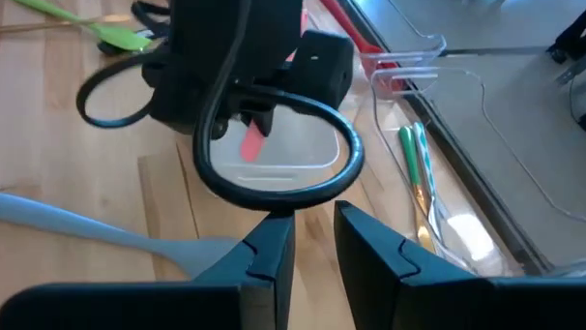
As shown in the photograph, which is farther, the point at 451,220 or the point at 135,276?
the point at 451,220

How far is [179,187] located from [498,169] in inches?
73.95

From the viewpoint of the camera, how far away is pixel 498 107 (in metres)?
2.052

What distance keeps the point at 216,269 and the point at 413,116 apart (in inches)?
18.71

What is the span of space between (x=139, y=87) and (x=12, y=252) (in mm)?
220

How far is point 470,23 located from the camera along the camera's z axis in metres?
2.607

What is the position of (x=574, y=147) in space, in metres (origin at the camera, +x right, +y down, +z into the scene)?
(1.803, -0.111, 2.005)

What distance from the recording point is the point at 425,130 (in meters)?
0.473

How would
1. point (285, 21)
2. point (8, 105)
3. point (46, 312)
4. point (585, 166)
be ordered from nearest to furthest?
1. point (46, 312)
2. point (285, 21)
3. point (8, 105)
4. point (585, 166)

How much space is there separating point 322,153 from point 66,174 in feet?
0.858

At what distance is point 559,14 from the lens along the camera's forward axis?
122.00 inches

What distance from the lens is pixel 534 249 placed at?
0.384 m

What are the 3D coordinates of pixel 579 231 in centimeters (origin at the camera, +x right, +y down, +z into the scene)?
(148.1, 34.5, 162.3)

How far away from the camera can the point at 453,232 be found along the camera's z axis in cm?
38.9

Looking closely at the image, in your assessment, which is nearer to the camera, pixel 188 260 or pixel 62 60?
pixel 188 260

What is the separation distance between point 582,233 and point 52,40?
223.5 cm

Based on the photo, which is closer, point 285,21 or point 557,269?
point 285,21

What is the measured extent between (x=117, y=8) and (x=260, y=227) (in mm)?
523

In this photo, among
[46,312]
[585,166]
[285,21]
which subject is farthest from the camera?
[585,166]

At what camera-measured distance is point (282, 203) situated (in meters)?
0.097

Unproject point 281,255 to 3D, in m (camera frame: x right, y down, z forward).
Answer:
(-0.002, 0.020, 0.068)

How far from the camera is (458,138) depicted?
18.08 inches

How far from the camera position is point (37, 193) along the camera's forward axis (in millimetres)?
297
